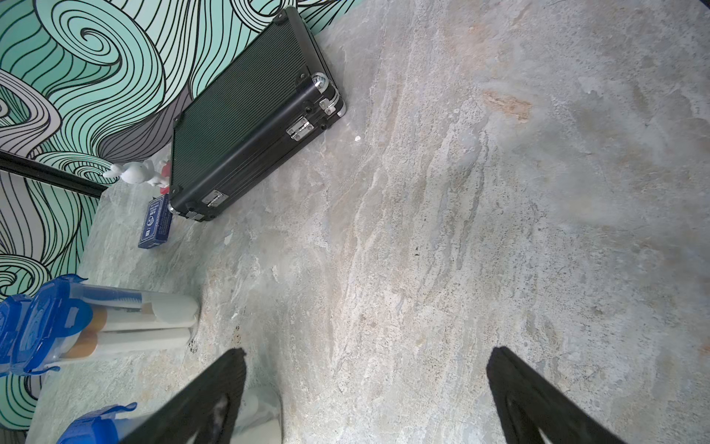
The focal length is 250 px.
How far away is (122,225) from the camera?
570mm

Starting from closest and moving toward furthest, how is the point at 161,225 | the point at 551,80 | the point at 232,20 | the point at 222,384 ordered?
the point at 222,384, the point at 551,80, the point at 232,20, the point at 161,225

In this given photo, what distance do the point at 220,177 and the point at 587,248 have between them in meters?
0.43

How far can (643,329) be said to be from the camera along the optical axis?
0.17 meters

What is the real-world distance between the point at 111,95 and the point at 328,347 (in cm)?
63.8

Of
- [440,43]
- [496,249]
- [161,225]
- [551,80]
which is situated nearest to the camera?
[496,249]

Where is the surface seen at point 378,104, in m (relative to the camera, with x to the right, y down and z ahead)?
(0.023, -0.144, 0.334)

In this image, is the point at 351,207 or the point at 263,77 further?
the point at 263,77

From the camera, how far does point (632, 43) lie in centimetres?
22.4

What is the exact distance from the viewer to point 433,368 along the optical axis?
8.48 inches

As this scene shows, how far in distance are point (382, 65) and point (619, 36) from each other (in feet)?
0.81

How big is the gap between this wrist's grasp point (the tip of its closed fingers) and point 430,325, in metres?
0.15

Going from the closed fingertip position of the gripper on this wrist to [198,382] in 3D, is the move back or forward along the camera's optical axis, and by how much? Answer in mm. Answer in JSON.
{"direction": "back", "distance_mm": 18}

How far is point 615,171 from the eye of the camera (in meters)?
0.20

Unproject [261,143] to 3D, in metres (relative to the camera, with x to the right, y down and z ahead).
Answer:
(-0.139, -0.099, 0.345)

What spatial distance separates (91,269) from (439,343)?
0.79 metres

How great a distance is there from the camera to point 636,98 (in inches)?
8.35

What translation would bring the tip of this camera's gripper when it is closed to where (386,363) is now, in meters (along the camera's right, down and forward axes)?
(0.023, 0.075, 0.138)

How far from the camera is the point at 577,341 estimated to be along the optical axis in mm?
183

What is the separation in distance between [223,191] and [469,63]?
37.7cm

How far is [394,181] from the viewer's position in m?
0.29

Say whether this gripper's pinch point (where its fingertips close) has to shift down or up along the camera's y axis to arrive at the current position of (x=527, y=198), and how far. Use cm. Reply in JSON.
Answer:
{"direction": "up", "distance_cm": 6.8}

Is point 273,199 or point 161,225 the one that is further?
point 161,225

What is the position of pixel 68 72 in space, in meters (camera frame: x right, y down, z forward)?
(-0.538, -0.250, 0.456)

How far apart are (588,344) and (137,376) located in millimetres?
566

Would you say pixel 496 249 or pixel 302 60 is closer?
pixel 496 249

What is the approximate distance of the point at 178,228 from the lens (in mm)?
460
